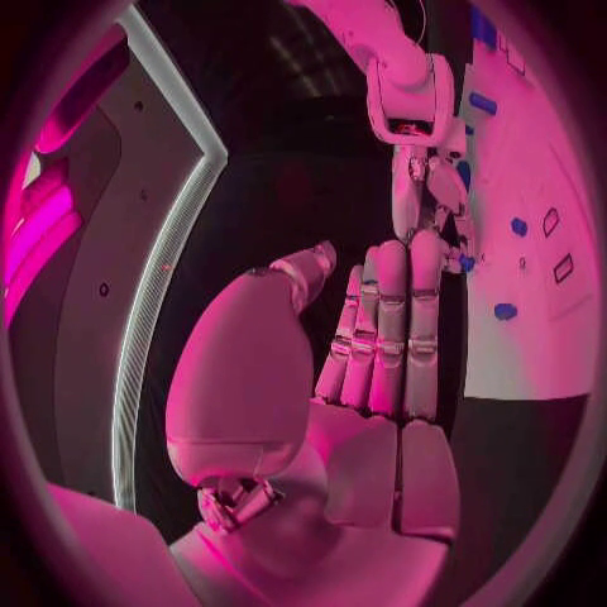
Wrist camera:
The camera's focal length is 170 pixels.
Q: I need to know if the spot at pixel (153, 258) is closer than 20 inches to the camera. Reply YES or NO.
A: NO
